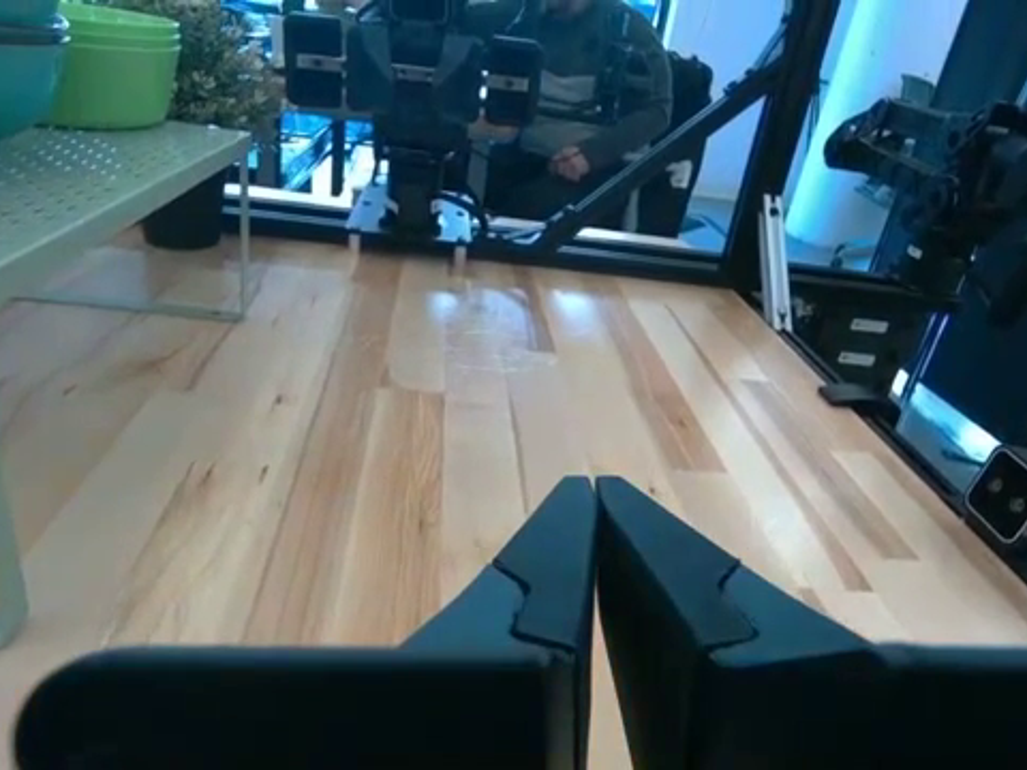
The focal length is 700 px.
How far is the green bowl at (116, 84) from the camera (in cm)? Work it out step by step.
Actual size ≈ 4.5 cm
Edges: (110, 130), (113, 49)
Size in the image = sqrt((113 - 110)^2 + (130 - 49)^2) = 81 px
Depth = focal length * actual size / size in the image = 700 * 4.5 / 81 = 38.9 cm
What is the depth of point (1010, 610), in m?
0.354
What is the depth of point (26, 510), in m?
0.311
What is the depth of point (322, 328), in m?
0.524
